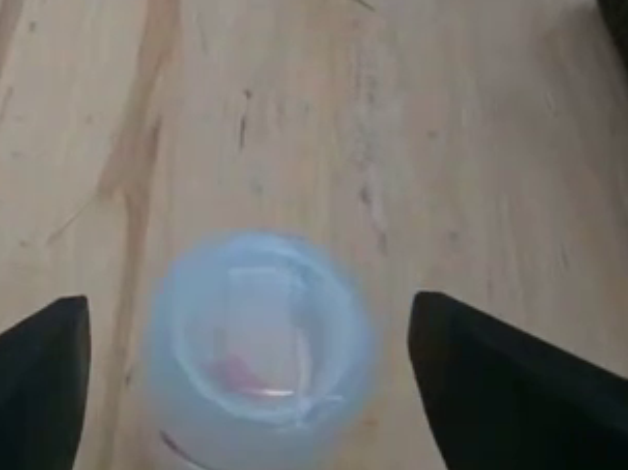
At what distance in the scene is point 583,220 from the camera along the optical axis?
19.3 centimetres

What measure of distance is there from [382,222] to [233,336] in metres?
0.093

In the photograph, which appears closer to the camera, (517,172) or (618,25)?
(517,172)

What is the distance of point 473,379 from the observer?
3.67 inches

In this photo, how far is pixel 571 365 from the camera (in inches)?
3.40

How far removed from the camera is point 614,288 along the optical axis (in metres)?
0.183

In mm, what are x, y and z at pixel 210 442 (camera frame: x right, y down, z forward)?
(-14, 28, 91)

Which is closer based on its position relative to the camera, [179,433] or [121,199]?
[179,433]

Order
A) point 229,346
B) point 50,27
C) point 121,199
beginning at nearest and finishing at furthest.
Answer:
point 229,346
point 121,199
point 50,27

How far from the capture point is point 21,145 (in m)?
0.169

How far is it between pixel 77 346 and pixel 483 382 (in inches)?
2.11

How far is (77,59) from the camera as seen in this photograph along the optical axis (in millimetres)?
187

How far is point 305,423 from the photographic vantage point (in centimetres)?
9.2

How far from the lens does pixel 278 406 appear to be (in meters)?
0.091

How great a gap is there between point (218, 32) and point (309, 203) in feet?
0.214

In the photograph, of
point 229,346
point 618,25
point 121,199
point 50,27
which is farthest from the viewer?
point 618,25

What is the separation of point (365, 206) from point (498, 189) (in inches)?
1.46

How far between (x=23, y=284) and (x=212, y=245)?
0.248 ft

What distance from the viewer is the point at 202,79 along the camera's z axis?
0.192 metres

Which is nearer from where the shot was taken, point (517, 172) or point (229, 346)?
point (229, 346)

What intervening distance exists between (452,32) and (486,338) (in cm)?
15.1

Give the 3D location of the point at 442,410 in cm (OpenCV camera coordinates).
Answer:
(1.7, 2.5, 10.2)

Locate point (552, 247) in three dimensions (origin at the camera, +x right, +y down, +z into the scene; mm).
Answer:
(59, 3, 186)
